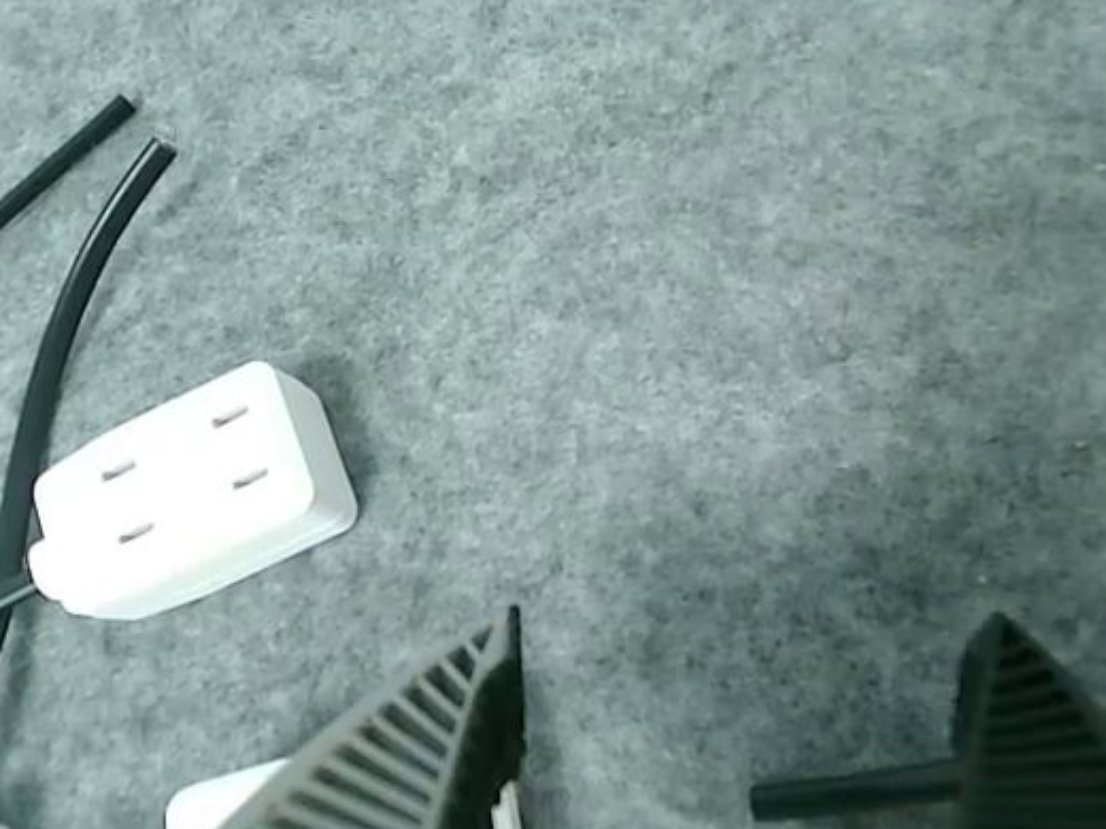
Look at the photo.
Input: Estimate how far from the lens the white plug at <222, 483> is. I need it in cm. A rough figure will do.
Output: 16
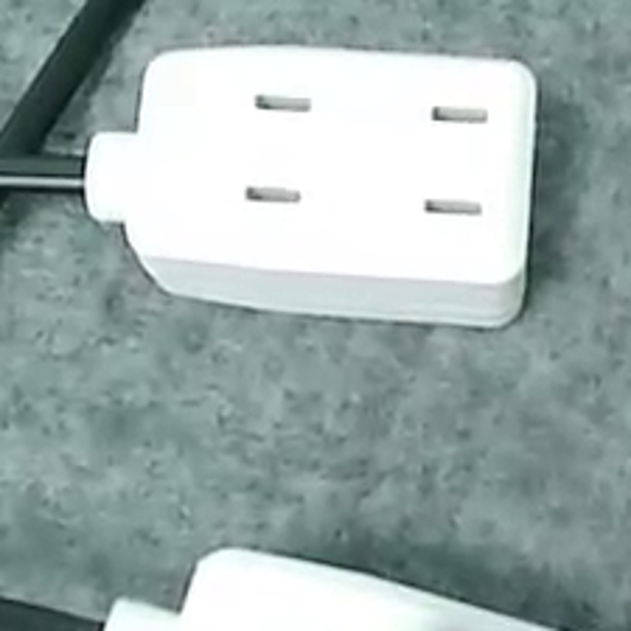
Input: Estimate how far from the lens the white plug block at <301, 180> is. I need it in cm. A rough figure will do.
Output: 15
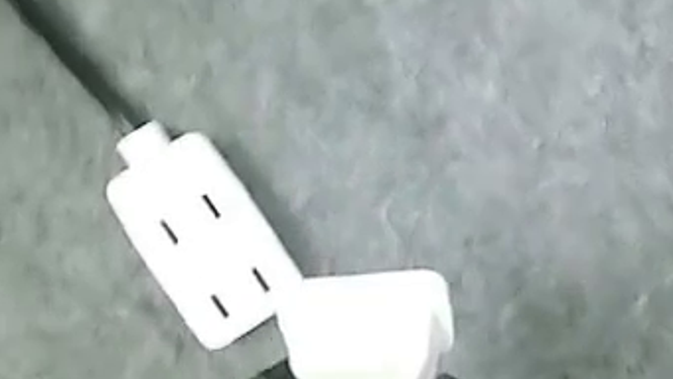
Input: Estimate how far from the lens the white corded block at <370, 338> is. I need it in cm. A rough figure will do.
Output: 12
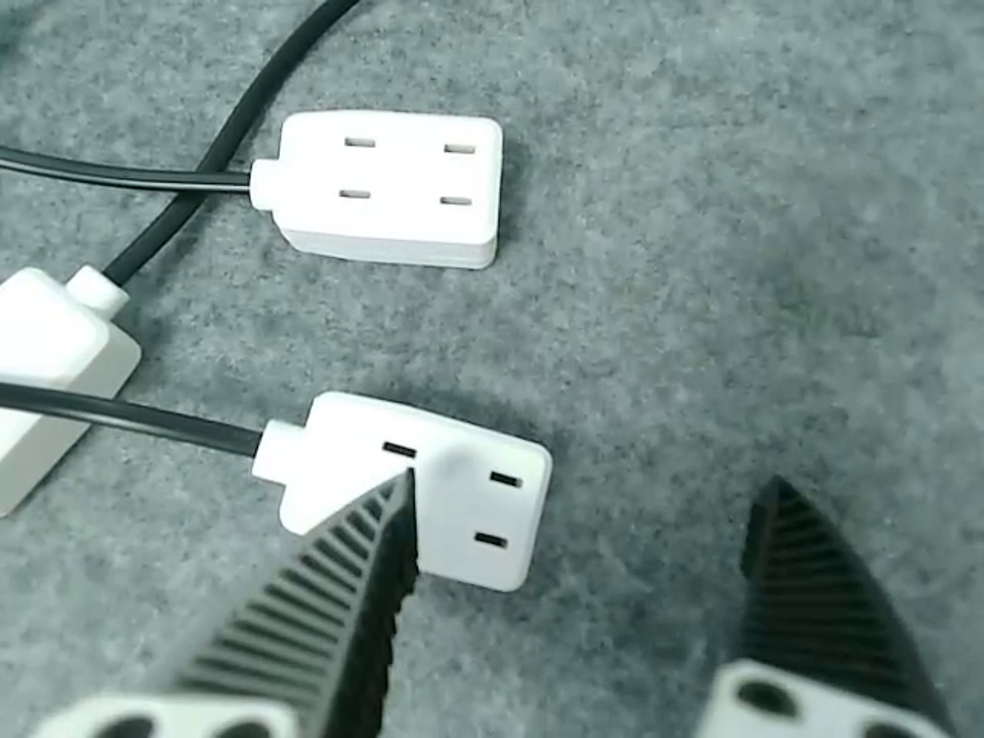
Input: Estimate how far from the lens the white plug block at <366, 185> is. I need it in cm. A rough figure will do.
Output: 15
